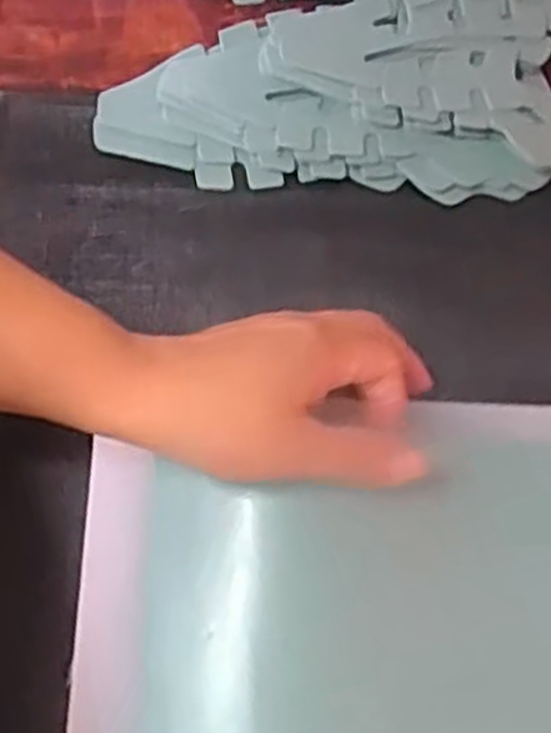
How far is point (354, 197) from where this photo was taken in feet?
1.532

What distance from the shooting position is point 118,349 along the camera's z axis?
344 millimetres

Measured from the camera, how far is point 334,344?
0.363 m

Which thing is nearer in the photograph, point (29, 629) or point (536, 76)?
point (29, 629)

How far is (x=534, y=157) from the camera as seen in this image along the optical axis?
466mm

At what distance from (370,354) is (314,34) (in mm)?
211

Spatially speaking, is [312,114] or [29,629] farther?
[312,114]

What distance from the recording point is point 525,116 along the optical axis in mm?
470

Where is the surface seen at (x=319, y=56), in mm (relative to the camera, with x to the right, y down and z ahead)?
(24, -163, 478)

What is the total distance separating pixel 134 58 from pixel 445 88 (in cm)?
17.0

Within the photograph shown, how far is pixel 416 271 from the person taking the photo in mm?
461

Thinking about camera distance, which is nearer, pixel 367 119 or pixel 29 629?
pixel 29 629

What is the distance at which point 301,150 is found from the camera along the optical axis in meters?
0.467

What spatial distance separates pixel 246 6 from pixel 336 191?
14.0 centimetres

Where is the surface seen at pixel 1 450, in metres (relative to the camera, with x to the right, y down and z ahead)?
(-0.118, 0.036, 0.402)

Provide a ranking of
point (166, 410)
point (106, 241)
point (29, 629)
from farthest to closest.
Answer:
1. point (106, 241)
2. point (29, 629)
3. point (166, 410)

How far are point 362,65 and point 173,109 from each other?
0.334 feet

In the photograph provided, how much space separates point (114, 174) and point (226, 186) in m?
0.058

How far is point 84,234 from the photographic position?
45.1 centimetres

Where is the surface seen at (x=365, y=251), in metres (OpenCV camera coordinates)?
(0.044, -0.057, 0.460)

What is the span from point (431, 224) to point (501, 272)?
4.0 centimetres

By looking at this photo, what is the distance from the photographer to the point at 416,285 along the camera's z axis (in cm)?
46.0

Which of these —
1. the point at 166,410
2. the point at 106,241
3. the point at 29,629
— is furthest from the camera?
the point at 106,241
